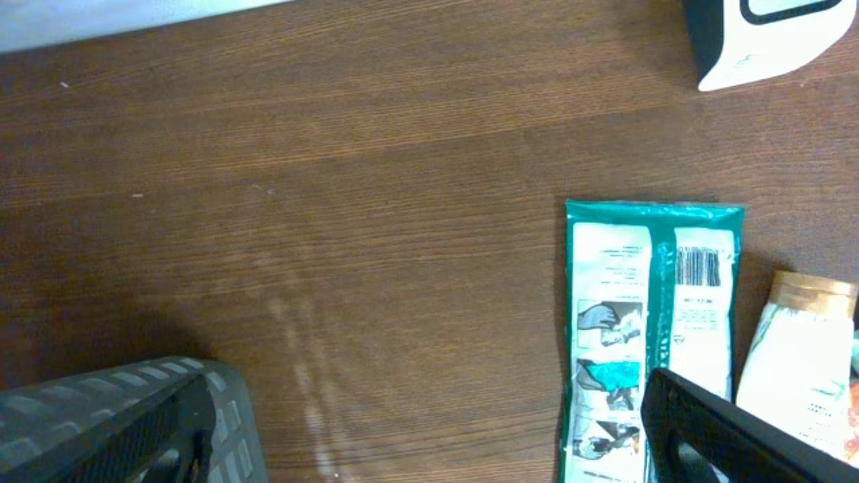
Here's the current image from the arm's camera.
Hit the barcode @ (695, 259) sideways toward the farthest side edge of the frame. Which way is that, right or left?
Left
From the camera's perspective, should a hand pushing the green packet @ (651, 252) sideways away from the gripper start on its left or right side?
Left
